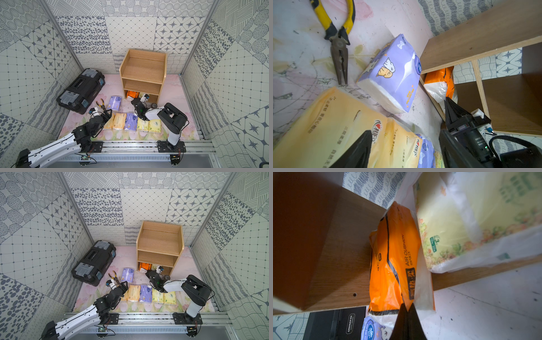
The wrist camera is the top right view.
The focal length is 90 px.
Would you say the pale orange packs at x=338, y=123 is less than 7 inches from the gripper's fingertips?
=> yes
